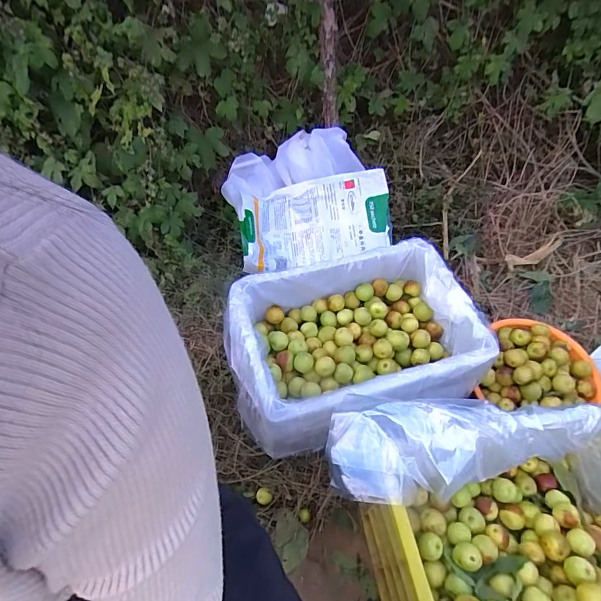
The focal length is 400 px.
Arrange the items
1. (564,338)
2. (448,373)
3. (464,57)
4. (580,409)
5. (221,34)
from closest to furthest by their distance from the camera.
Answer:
1. (580,409)
2. (448,373)
3. (564,338)
4. (221,34)
5. (464,57)

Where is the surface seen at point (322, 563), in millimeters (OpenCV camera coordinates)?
(39, 461, 700)

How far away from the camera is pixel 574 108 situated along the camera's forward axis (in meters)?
1.27

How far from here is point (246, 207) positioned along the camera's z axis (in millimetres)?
1136

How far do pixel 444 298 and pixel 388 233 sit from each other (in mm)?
350

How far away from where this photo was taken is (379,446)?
534mm

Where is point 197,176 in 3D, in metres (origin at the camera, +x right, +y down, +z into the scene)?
(-0.335, -0.405, 1.304)

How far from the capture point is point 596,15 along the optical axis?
1.05 metres

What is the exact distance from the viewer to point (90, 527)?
0.524ft

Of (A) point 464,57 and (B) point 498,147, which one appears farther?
(B) point 498,147

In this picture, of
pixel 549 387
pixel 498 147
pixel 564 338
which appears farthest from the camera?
pixel 498 147

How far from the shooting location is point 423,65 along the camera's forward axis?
49.48 inches

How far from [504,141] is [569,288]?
0.61m

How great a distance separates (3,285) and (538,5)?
4.802 feet

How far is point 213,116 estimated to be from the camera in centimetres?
125.9

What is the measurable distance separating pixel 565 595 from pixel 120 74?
4.138 feet

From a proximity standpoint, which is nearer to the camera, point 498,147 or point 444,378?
point 444,378

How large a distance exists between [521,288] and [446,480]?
2.475ft

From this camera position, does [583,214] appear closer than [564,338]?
No

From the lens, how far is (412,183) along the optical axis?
128.0cm

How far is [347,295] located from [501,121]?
0.97m

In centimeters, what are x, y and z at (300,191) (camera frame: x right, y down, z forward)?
(0.1, -30.9, 113.5)

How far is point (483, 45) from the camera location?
1.18 metres
